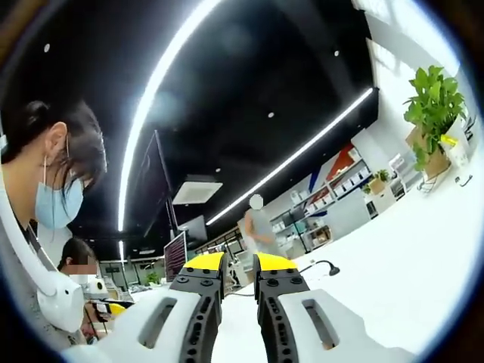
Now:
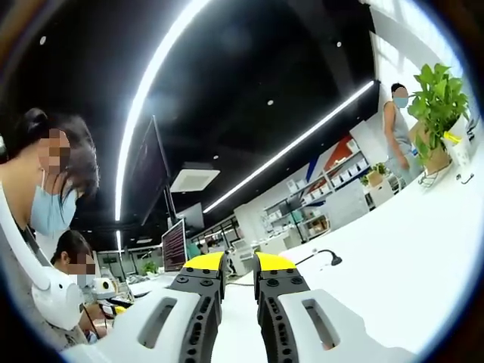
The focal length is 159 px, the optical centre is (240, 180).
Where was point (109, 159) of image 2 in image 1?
[112, 169]
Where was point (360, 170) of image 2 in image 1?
[362, 178]
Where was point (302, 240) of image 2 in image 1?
[306, 251]
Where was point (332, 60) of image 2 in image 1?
[331, 69]
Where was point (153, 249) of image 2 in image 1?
[156, 260]
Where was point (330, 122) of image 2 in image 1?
[332, 131]
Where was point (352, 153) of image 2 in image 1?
[353, 161]
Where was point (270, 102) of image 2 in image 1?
[270, 114]
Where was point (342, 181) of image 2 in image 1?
[345, 190]
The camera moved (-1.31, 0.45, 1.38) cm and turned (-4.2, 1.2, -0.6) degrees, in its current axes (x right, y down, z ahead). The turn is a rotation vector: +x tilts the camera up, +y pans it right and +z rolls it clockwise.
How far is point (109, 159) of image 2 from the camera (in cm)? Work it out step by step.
Match in image 1: (112, 169)
Lens distortion: too large to triangulate
Depth ≈ 204.3 cm
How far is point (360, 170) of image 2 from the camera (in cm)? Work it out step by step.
Match in image 1: (362, 178)
Lens distortion: too large to triangulate
Depth ≈ 372.8 cm
